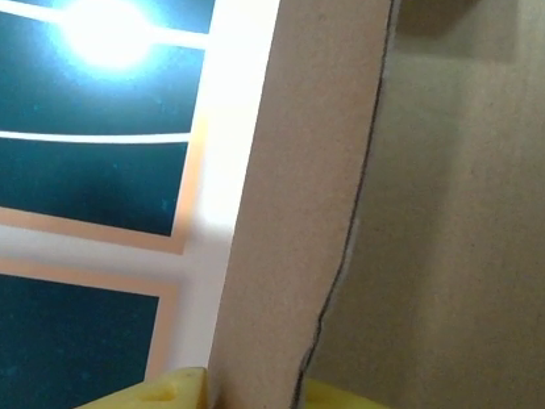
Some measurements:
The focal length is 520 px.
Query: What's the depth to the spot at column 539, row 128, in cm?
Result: 18.4 cm
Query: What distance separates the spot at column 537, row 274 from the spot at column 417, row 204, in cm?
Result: 5.1 cm
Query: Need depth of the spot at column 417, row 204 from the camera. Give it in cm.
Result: 17.0 cm
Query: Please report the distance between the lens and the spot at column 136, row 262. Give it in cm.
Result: 35.8 cm
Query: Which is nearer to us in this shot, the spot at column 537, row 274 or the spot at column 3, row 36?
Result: the spot at column 537, row 274
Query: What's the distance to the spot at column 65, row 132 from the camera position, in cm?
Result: 34.1 cm
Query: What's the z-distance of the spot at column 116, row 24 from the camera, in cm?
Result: 35.3 cm
